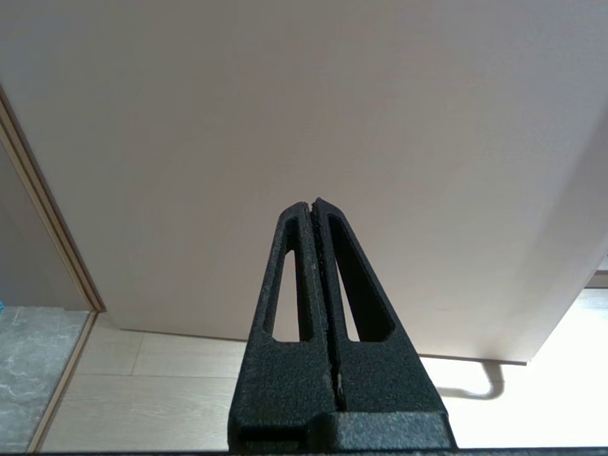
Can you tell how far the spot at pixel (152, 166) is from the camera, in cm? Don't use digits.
sixty-four centimetres

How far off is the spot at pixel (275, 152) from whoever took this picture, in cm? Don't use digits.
sixty-one centimetres

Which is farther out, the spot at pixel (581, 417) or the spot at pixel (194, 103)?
the spot at pixel (581, 417)

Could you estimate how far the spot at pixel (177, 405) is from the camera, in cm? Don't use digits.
eighty-one centimetres

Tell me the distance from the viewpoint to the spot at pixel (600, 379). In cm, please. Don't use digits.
ninety-one centimetres

